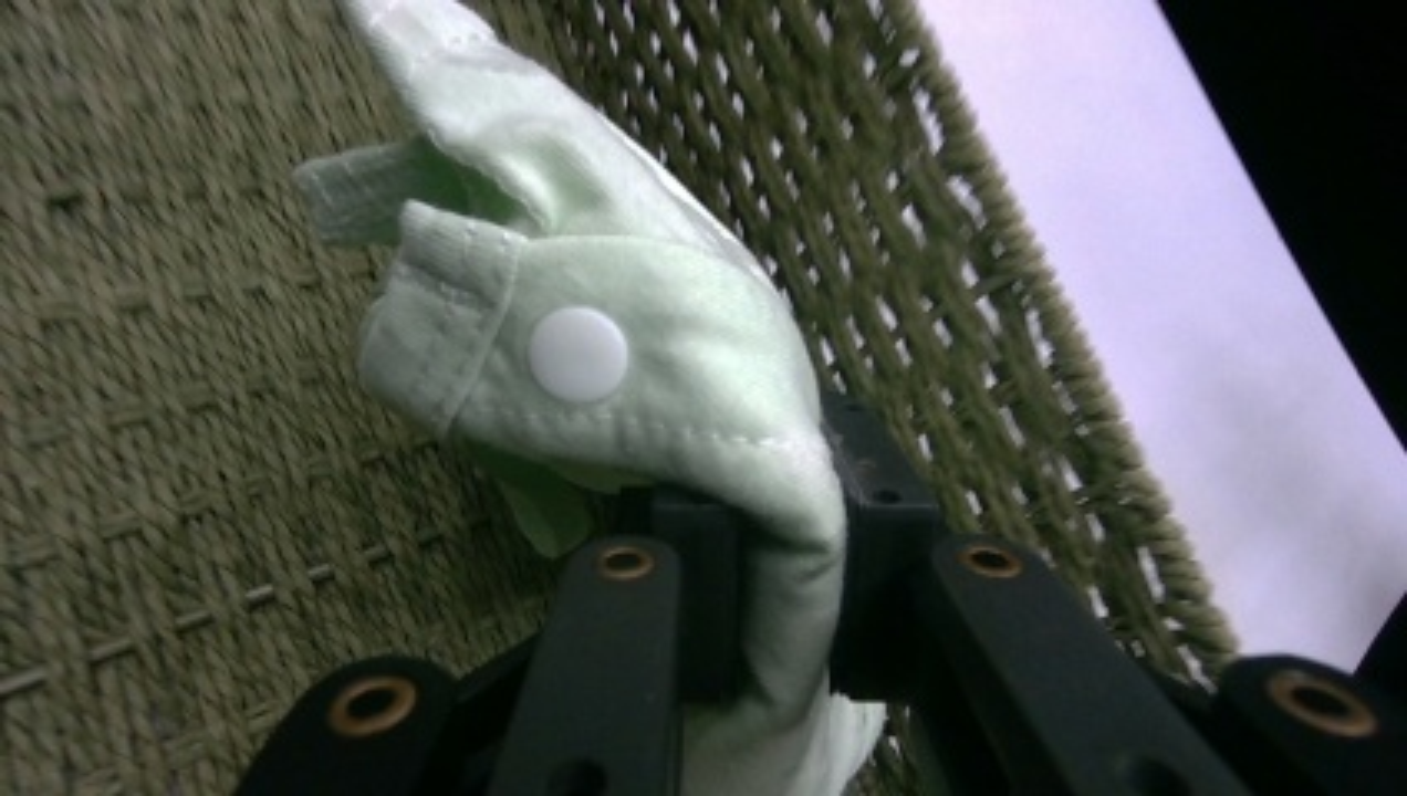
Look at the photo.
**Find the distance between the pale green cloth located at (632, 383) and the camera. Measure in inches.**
Roughly 3.2 inches from the viewpoint.

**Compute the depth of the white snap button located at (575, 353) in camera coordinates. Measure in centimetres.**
Looks like 8.2 centimetres.

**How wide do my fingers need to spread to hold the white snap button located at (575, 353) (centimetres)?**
Around 1.1 centimetres across.

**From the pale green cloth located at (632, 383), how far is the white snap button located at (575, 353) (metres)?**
Roughly 0.007 metres.

